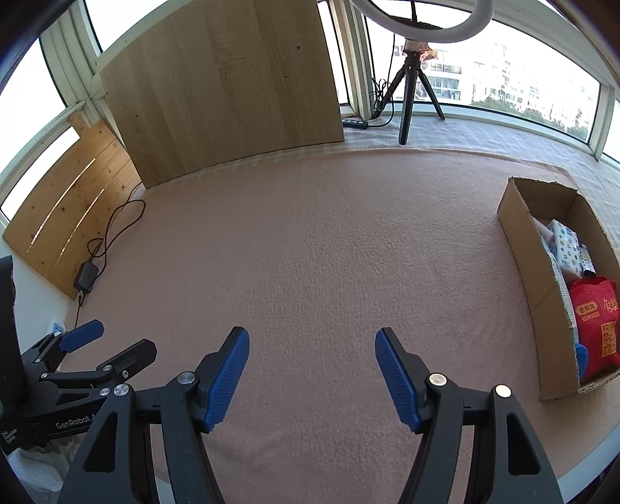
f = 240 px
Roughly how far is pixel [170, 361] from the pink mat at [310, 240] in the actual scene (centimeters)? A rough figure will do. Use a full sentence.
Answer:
In the real scene, pixel [170, 361] and the pink mat at [310, 240] are separated by 23 centimeters, point to point.
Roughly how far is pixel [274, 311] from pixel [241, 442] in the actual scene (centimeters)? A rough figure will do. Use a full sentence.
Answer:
In the real scene, pixel [274, 311] and pixel [241, 442] are separated by 14 centimeters, point to point.
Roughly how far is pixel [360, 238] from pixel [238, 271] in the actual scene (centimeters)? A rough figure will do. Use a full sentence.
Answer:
In the real scene, pixel [360, 238] and pixel [238, 271] are separated by 16 centimeters, point to point.
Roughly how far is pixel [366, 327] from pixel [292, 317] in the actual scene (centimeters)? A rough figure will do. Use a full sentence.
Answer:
In the real scene, pixel [366, 327] and pixel [292, 317] are separated by 8 centimeters, point to point.
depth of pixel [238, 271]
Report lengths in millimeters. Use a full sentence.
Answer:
The depth of pixel [238, 271] is 294 millimeters.
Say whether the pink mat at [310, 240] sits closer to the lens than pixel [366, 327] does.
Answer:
nope
